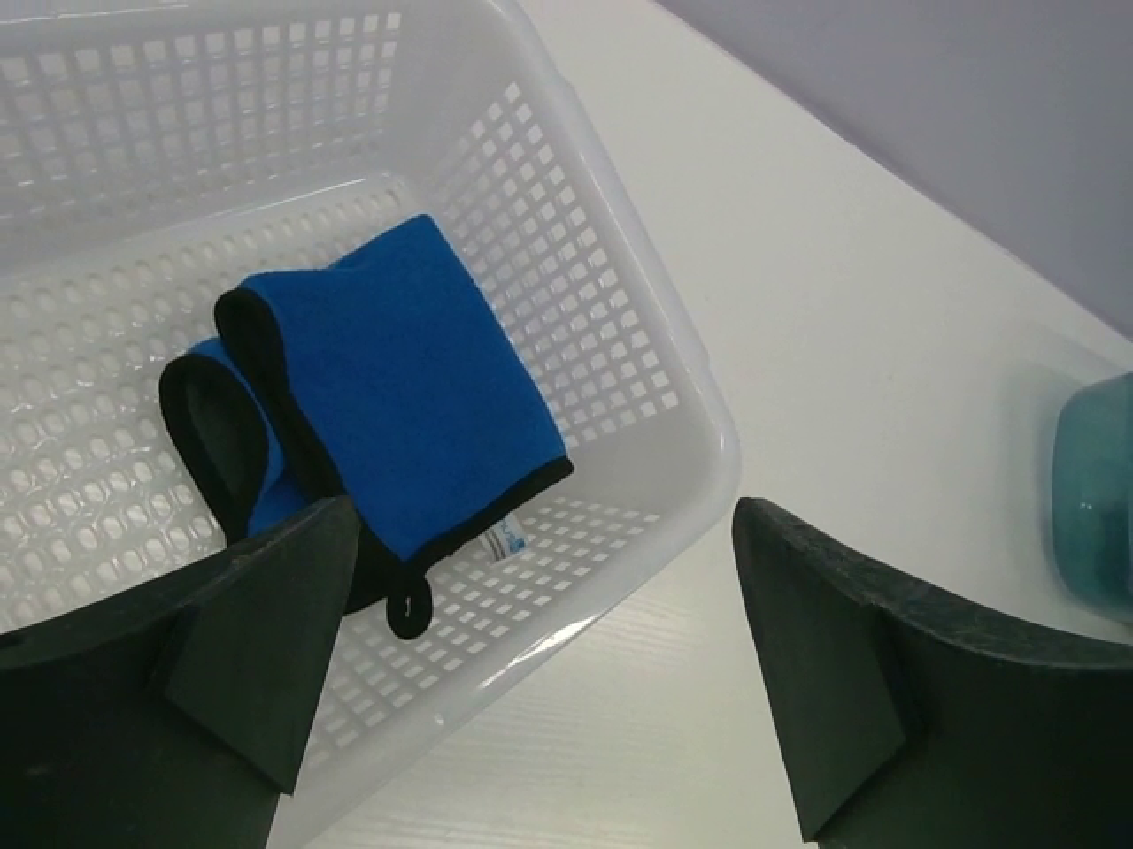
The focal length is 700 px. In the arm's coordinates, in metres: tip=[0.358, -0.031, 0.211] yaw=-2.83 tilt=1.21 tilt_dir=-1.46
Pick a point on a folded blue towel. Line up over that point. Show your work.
Folded blue towel: pixel (399, 381)
Spot straight below the gripper: (368, 568)
Offset right in the picture ≈ 0.005 m
Offset up in the picture ≈ 0.082 m
Picture right, in the arm's axes = (cos(yaw), sin(yaw)) = (cos(-2.83), sin(-2.83)) = (-0.952, -0.307)
Picture up, in the arm's axes = (-sin(yaw), cos(yaw)) = (0.307, -0.952)
Move = offset right × picture right + offset up × picture up = 0.005 × (-0.952, -0.307) + 0.082 × (0.307, -0.952) = (0.020, -0.080) m
Goal = tip + move = (0.358, -0.031) + (0.020, -0.080) = (0.378, -0.111) m
Distance to move = √(0.020² + (-0.080)²) = 0.082 m
Already lined up (within 0.02 m)? 0.082 ≥ 0.02, so no
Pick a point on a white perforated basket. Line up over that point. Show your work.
White perforated basket: pixel (709, 469)
Spot straight below the gripper: (368, 568)
Offset right in the picture ≈ 0.127 m
Offset up in the picture ≈ 0.041 m
Picture right, in the arm's axes = (cos(yaw), sin(yaw)) = (cos(-2.83), sin(-2.83)) = (-0.952, -0.307)
Picture up, in the arm's axes = (-sin(yaw), cos(yaw)) = (0.307, -0.952)
Move = offset right × picture right + offset up × picture up = 0.127 × (-0.952, -0.307) + 0.041 × (0.307, -0.952) = (-0.108, -0.078) m
Goal = tip + move = (0.358, -0.031) + (-0.108, -0.078) = (0.250, -0.109) m
Distance to move = √((-0.108)² + (-0.078)²) = 0.133 m
Already lined up (within 0.02 m)? 0.133 ≥ 0.02, so no
